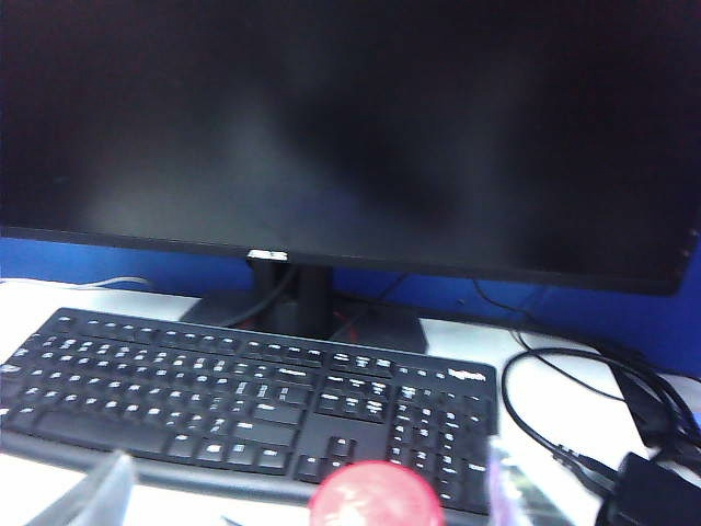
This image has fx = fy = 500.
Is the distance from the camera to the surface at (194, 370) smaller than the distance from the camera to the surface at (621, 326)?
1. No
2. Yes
2. Yes
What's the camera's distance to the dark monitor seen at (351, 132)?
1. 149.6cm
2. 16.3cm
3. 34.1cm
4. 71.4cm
3. 34.1cm
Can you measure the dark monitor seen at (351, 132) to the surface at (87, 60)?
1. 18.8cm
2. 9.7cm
1. 18.8cm
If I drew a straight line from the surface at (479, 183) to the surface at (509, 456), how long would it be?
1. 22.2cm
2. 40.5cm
1. 22.2cm
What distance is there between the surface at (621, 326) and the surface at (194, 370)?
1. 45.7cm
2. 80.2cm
1. 45.7cm
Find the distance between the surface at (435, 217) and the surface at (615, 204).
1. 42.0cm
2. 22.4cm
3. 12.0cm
3. 12.0cm
